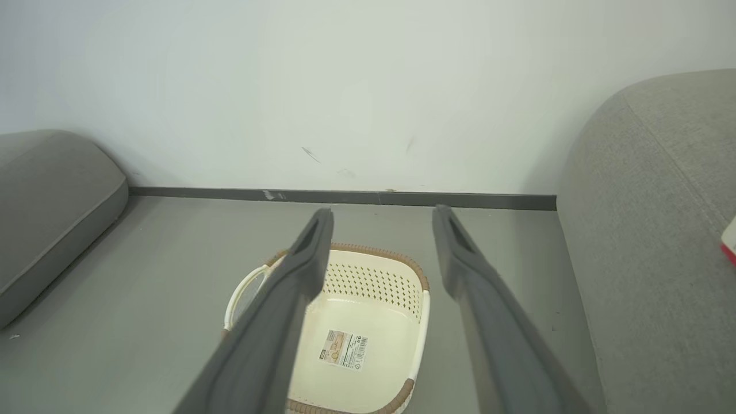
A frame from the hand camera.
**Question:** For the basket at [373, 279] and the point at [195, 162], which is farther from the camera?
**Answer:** the point at [195, 162]

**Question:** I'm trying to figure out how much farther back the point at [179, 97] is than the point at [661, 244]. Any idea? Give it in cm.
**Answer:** approximately 41.9 cm

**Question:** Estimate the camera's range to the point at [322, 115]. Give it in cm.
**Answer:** approximately 59.0 cm

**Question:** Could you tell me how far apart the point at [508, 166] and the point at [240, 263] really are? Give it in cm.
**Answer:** approximately 65.1 cm

